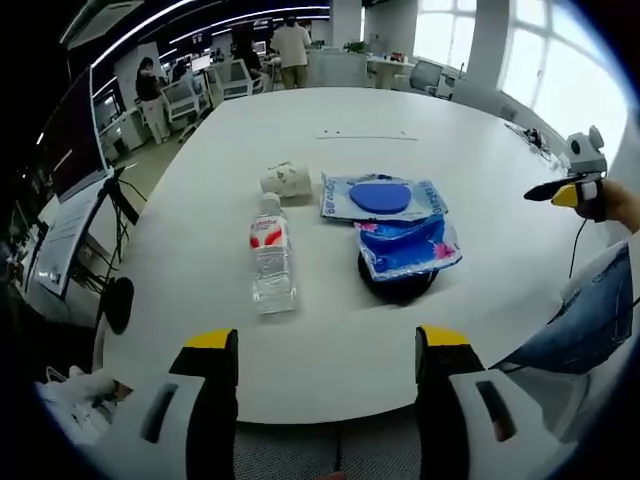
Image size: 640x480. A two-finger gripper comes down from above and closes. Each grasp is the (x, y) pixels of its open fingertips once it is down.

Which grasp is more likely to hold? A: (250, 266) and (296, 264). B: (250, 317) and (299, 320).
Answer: A

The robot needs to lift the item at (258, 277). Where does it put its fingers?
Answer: [[246, 247], [298, 242]]

